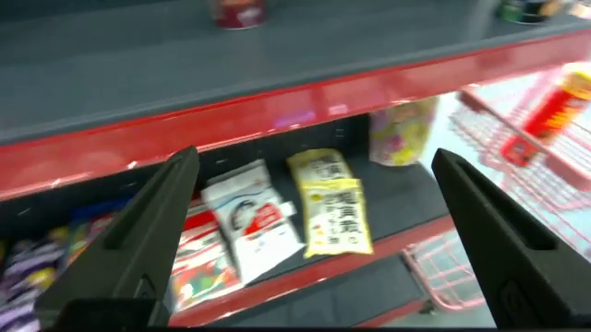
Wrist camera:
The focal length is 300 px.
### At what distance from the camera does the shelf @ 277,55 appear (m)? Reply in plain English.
The shelf @ 277,55 has a depth from the camera of 0.322 m.

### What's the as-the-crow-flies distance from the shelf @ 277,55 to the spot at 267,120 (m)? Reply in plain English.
The real-world distance between the shelf @ 277,55 and the spot at 267,120 is approximately 0.084 m.

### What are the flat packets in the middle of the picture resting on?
They are resting on a dark shelf with a red front edge.

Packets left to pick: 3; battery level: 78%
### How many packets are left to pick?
There are 3 packets left to pick.

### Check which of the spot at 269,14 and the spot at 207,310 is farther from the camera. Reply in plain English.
Given the spot at 269,14 and the spot at 207,310, the farther one from the lens is the spot at 207,310.

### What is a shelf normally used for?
Storing or displaying things

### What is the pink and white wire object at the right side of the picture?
It is a wire basket.

